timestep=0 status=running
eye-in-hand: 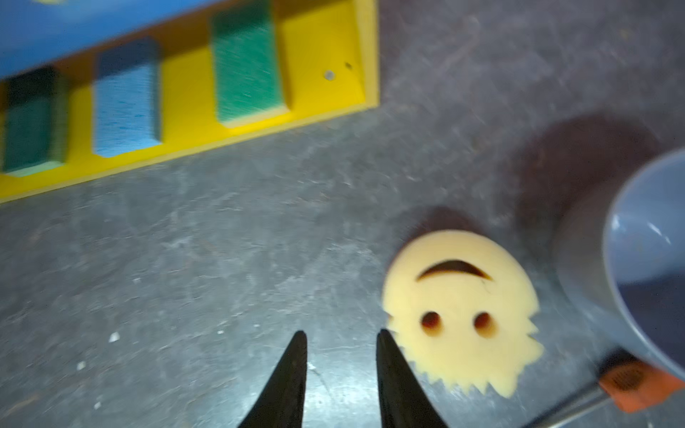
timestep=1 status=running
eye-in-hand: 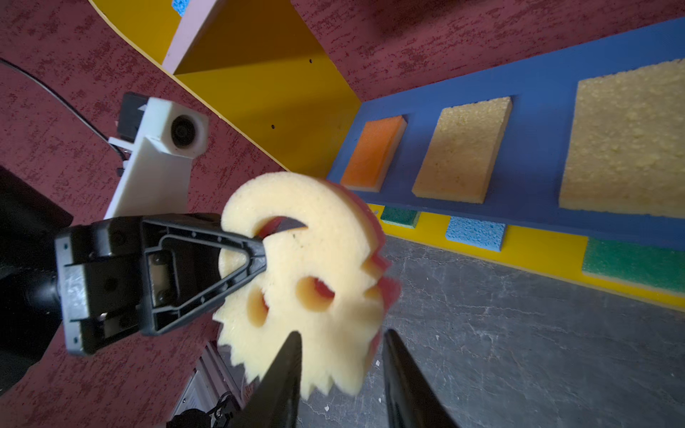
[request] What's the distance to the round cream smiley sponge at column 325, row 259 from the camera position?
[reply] Roughly 108 millimeters from the viewpoint.
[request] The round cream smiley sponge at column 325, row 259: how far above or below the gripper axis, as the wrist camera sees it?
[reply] Looks like 19 millimeters up.
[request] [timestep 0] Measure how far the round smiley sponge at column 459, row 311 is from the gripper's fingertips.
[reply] About 115 millimeters straight-line.
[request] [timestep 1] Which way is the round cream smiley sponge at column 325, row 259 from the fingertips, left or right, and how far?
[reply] 4 millimeters to the left, more or less.
